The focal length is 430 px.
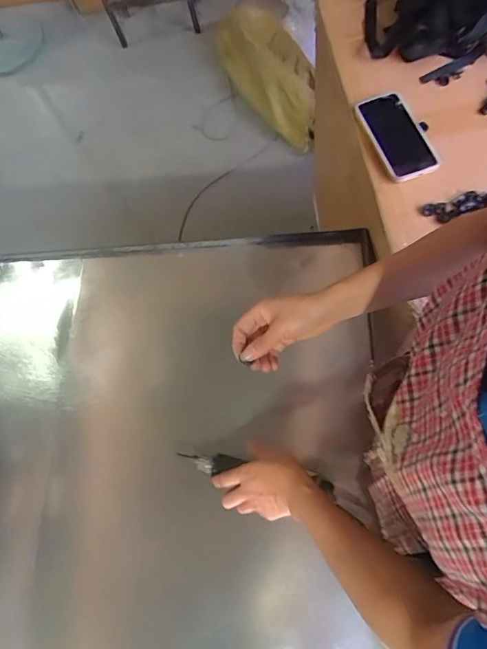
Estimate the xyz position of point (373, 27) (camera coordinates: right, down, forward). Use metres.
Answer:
(0.242, -0.555, 0.808)

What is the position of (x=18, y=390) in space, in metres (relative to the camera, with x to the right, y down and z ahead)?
(-0.420, 0.124, 0.807)

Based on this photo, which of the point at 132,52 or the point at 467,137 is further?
the point at 132,52

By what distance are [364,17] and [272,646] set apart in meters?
1.058

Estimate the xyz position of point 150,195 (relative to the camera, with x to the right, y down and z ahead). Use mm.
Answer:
(-368, -513, 1722)

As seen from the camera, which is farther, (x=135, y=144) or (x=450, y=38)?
(x=135, y=144)

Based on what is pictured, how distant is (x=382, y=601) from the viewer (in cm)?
36.7

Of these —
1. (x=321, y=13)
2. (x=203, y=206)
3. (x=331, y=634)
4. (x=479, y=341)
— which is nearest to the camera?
(x=479, y=341)

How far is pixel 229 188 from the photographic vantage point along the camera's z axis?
1725 millimetres

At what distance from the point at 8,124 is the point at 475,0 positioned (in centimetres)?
194.8

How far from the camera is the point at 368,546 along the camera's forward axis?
428 millimetres

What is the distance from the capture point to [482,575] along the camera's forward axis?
0.231m

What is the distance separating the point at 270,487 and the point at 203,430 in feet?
1.270

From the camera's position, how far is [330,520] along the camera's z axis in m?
0.471

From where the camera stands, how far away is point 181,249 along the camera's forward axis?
832mm

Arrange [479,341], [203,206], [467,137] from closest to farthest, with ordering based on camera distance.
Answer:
[479,341] → [467,137] → [203,206]

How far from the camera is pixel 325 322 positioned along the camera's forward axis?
0.504m

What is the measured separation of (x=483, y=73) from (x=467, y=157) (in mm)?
182

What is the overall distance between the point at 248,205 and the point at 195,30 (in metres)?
1.022

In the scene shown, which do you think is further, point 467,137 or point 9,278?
point 9,278

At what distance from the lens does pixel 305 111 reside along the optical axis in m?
1.731

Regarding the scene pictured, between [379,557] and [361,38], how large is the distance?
0.848m

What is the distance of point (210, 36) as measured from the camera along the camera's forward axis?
1.988 m
